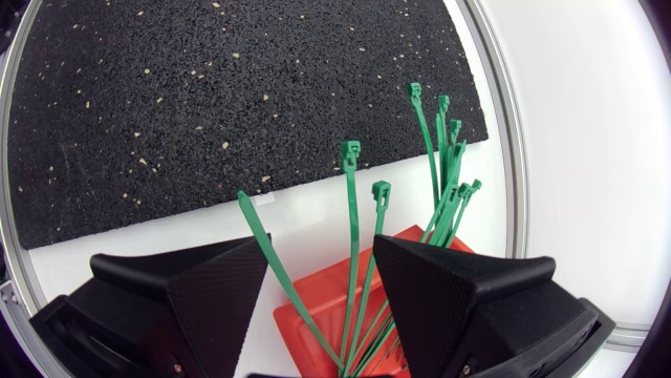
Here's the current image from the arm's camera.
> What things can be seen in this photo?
There are green cable ties, a red container, a dark speckled mat, a white surface and two black gripper fingers.
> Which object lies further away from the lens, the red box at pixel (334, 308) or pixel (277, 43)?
pixel (277, 43)
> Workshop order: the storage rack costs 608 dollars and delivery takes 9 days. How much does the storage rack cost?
The storage rack costs 608 dollars.
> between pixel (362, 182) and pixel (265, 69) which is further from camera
pixel (362, 182)
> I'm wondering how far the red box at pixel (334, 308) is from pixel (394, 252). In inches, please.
2.6 inches
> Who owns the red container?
The photo can't show that.
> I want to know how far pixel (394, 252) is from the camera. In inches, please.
3.6 inches
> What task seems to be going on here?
The gripper seems to be reaching to pick up or place cable ties at the red container.
